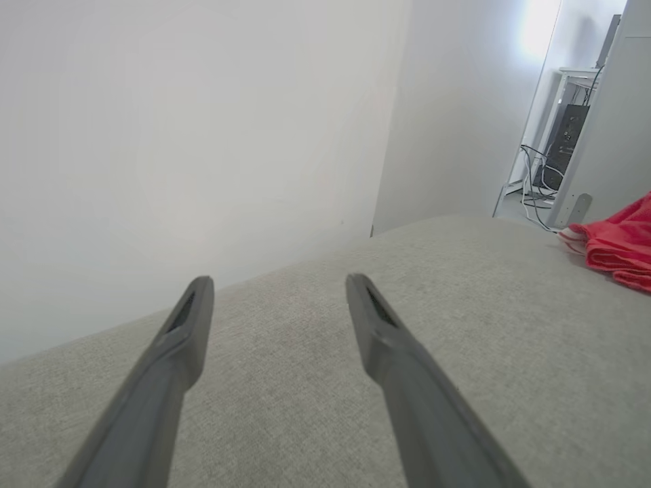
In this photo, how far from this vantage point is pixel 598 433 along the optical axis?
0.204 metres

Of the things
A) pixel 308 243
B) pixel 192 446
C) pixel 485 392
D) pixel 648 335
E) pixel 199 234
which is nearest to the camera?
pixel 192 446

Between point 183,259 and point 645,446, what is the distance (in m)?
0.429

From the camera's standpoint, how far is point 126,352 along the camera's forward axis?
228 millimetres

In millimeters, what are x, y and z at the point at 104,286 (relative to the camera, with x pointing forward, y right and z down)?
(344, -244, 47)

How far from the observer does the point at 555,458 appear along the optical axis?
18.7 cm

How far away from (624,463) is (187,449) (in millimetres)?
229

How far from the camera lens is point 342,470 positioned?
168 millimetres

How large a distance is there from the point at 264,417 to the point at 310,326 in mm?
88

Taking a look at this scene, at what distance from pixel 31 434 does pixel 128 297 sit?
0.735 ft

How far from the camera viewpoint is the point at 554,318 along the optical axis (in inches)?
12.05

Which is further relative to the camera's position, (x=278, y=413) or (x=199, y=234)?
(x=199, y=234)

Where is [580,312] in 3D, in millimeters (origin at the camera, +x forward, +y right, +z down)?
(321, 224, 61)

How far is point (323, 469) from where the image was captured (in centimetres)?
16.7

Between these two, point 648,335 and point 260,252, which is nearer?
point 648,335

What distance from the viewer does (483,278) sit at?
362mm

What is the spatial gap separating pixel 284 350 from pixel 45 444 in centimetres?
14.7

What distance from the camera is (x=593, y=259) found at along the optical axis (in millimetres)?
427

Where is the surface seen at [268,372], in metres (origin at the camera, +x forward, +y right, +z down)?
(0.220, -0.038, 0.084)

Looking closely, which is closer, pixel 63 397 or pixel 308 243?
pixel 63 397

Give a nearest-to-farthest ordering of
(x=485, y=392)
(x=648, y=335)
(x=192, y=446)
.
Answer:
(x=192, y=446), (x=485, y=392), (x=648, y=335)

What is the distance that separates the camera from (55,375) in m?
0.205

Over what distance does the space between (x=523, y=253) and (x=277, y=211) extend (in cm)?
32.4
